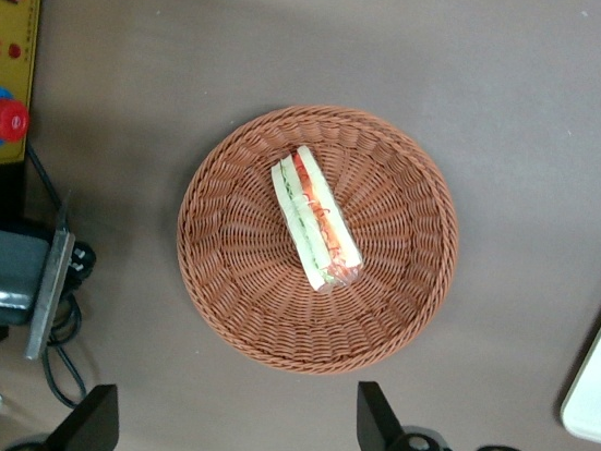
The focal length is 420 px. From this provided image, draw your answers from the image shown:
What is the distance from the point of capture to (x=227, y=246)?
491 millimetres

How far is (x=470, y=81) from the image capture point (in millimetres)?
452

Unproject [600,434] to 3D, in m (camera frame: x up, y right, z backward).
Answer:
(-0.267, 0.383, -0.542)

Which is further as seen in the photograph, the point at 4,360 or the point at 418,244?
the point at 4,360

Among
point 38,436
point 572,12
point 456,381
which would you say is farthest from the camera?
point 38,436

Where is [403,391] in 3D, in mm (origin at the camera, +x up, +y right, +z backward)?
(-213, 131, -543)

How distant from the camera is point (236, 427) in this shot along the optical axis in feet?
1.852

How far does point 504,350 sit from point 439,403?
0.353ft

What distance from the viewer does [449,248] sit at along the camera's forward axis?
442 millimetres

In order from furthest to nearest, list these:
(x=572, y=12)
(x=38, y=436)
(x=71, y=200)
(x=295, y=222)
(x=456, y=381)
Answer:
1. (x=38, y=436)
2. (x=456, y=381)
3. (x=71, y=200)
4. (x=572, y=12)
5. (x=295, y=222)

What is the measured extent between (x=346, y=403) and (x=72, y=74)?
514 mm

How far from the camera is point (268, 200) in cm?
47.1

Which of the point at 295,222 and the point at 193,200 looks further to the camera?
the point at 193,200

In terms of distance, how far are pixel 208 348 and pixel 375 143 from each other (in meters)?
0.326

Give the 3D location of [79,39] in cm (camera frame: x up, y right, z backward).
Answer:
(20.3, -24.2, -45.6)

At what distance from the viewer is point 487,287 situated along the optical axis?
1.660 ft

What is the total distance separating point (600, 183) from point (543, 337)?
19.4 centimetres

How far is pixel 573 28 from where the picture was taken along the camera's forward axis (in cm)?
43.7

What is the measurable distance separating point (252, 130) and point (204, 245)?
14.1 cm

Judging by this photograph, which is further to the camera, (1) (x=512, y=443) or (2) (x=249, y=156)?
(1) (x=512, y=443)

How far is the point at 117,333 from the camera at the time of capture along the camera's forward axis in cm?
53.7

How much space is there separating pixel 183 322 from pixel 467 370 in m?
0.362

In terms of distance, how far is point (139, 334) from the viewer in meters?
0.537
